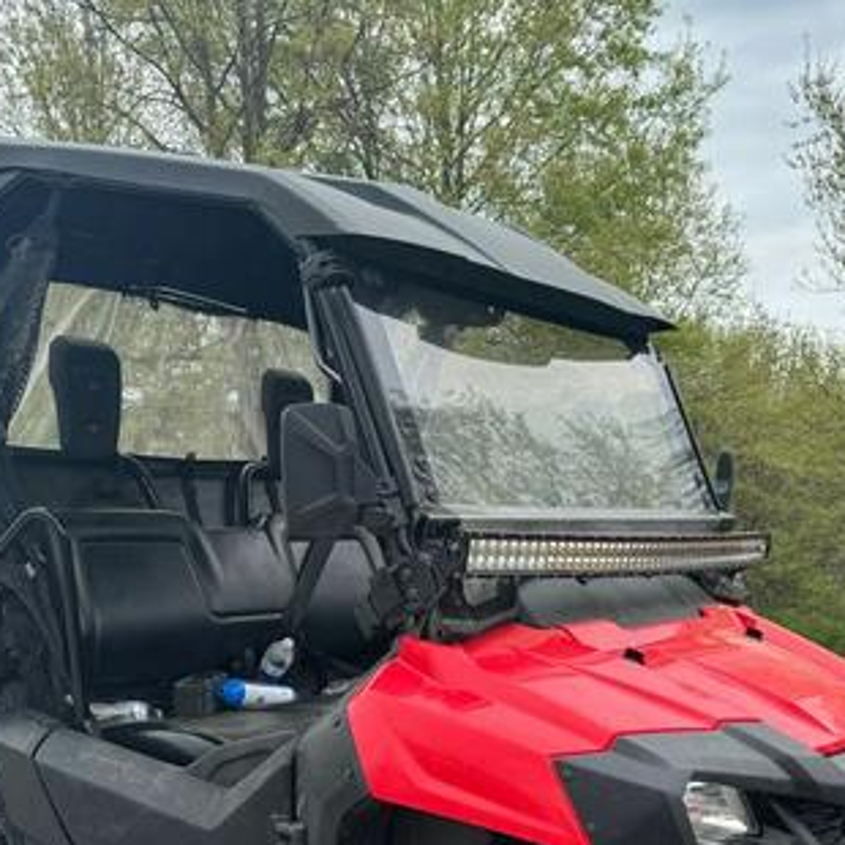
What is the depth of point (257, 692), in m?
3.72
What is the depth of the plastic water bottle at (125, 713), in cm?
351.4
